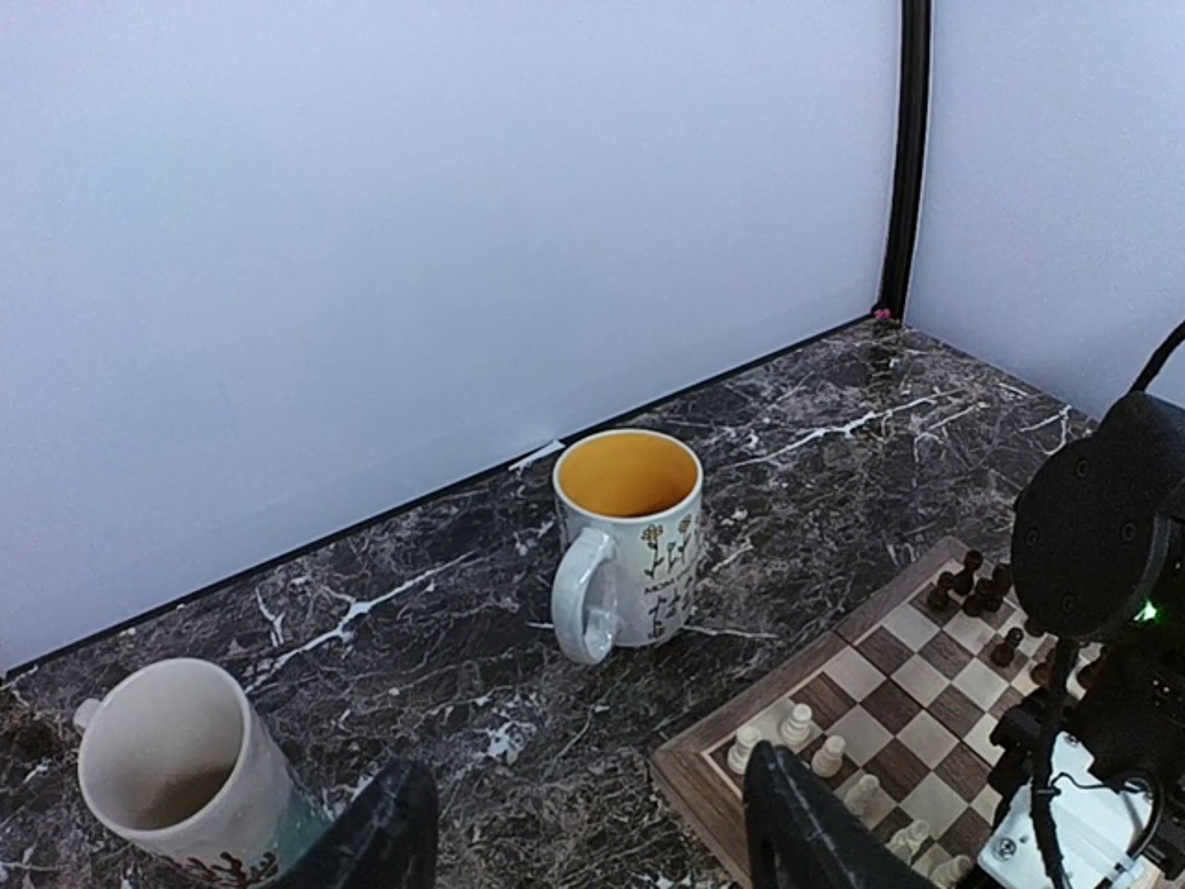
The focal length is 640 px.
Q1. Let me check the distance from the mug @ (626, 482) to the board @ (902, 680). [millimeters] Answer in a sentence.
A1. The real-world distance between the mug @ (626, 482) and the board @ (902, 680) is approximately 217 millimeters.

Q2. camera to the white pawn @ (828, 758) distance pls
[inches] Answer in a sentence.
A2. The camera sees the white pawn @ (828, 758) at a depth of 11.2 inches.

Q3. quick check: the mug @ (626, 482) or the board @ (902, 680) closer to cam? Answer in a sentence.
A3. Weighing the mug @ (626, 482) against the board @ (902, 680) for camera distance, the nearer is the board.

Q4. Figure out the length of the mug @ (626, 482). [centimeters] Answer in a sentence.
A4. End to end, the mug @ (626, 482) spans about 13.8 centimeters.

